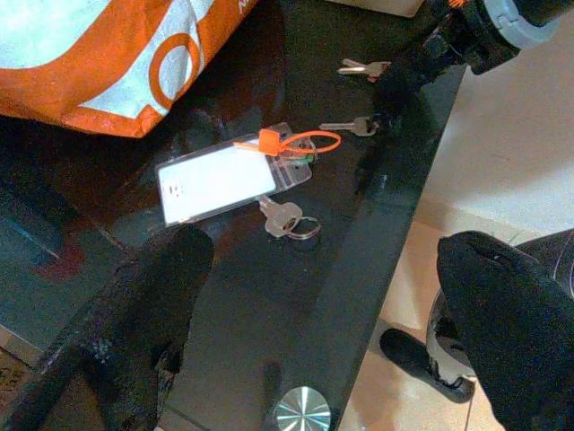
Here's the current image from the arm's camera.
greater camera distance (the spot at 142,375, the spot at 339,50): spot at 339,50
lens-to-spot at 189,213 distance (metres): 0.27
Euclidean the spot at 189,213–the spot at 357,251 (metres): 0.13
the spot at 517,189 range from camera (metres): 0.77
